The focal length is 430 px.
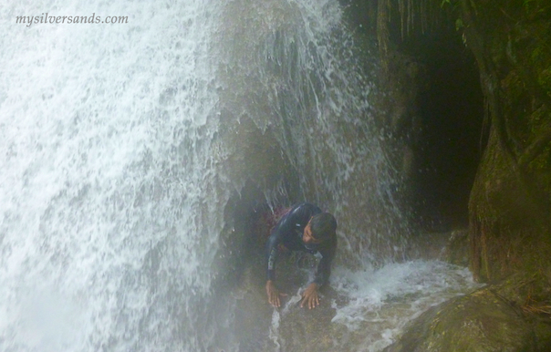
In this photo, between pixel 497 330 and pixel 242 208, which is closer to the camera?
pixel 497 330

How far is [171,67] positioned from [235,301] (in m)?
3.27

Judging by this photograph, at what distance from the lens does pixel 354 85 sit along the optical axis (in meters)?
5.75

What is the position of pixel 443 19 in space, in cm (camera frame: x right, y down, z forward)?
(188, -175, 478)

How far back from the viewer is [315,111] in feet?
18.5

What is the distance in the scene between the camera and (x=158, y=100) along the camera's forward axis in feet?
18.7

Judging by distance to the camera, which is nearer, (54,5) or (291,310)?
(291,310)

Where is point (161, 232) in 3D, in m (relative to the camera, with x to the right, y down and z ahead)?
(-1.33, 0.66, 4.96)

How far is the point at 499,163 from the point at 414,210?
5.88ft

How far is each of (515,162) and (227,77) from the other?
3686 mm

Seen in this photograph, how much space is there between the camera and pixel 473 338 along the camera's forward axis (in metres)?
2.75

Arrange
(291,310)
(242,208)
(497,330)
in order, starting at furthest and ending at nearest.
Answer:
(242,208)
(291,310)
(497,330)

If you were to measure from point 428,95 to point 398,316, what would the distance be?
3.03 m

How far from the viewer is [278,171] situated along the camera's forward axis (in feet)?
17.4

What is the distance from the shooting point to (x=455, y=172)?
5.64 m

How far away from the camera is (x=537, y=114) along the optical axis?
10.2ft

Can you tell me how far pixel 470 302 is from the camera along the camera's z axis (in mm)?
3016

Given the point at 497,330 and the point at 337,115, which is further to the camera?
the point at 337,115

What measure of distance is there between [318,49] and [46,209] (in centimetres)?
407

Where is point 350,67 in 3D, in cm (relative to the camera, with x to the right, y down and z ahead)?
(102, -146, 578)

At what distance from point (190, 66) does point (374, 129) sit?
2.63m

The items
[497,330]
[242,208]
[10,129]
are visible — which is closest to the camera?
[497,330]

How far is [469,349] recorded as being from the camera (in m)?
2.72
